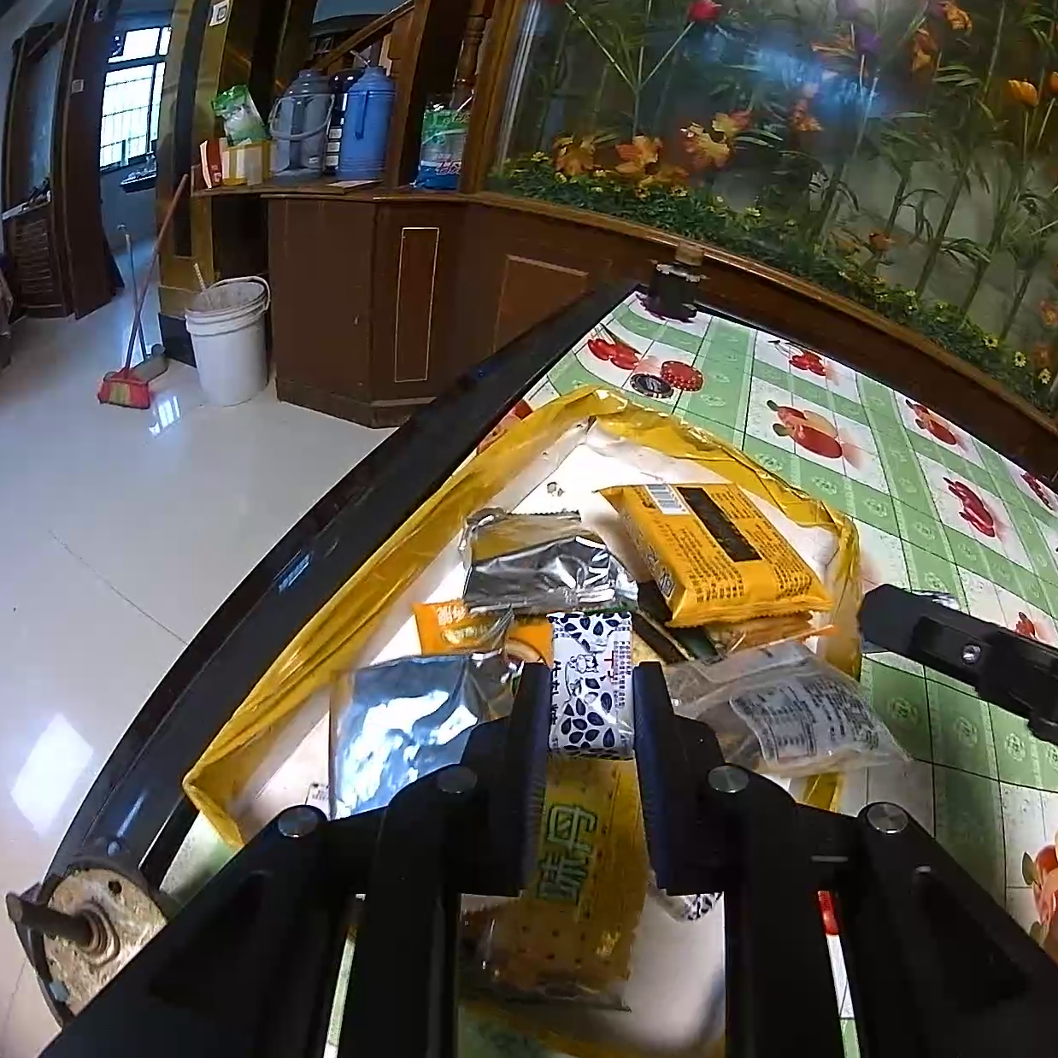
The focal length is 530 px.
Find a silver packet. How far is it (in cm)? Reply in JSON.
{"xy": [527, 561], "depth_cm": 19.6}
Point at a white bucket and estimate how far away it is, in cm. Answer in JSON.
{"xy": [223, 318], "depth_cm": 127.3}
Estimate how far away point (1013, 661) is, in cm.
9.8
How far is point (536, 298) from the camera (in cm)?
130.0
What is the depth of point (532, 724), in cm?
9.7
